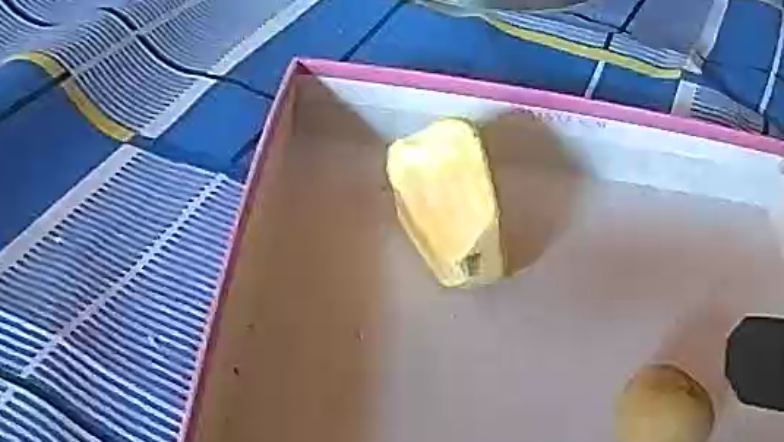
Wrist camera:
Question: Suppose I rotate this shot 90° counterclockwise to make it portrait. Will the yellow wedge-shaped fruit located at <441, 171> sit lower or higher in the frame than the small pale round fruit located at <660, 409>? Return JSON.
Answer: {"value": "lower"}

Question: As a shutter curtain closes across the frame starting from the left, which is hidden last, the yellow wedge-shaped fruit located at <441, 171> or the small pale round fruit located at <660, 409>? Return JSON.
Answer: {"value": "the small pale round fruit"}

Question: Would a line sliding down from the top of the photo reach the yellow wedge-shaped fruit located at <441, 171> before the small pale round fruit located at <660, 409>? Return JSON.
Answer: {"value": "yes"}

